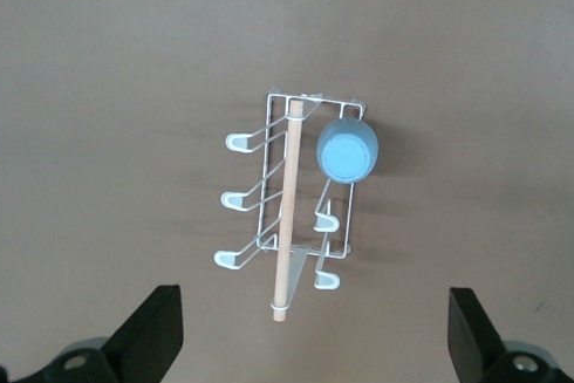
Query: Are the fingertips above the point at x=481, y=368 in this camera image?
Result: Yes.
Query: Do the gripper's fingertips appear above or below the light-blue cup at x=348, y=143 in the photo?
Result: Below.
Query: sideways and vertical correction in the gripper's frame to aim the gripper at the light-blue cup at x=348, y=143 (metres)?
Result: 0.015 m to the right; 0.034 m up.
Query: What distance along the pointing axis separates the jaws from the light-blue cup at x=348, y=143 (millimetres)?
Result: 322 mm.
